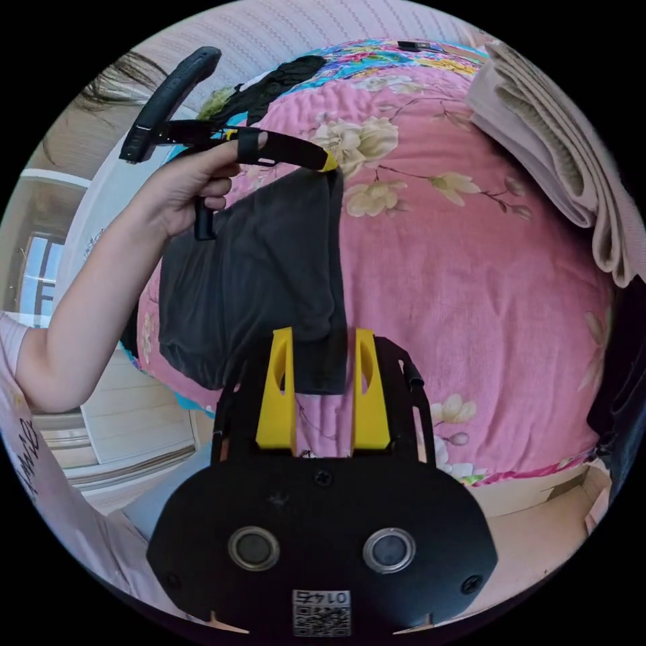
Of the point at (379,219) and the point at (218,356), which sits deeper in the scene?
The point at (218,356)
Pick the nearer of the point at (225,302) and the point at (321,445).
The point at (321,445)
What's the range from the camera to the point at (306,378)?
Approximately 0.192m
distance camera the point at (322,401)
Approximately 0.194m
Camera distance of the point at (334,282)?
Approximately 0.192m
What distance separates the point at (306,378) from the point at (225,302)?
Approximately 0.170m
